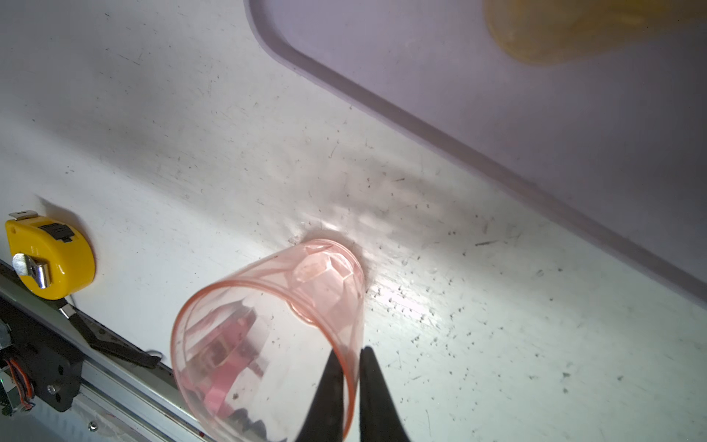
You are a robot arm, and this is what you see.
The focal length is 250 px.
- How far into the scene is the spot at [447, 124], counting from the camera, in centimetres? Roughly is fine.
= 13
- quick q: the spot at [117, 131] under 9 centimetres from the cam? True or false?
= false
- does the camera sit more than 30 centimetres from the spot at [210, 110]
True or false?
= false
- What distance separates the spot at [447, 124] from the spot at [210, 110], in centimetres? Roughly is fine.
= 14
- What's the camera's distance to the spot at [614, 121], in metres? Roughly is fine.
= 0.11
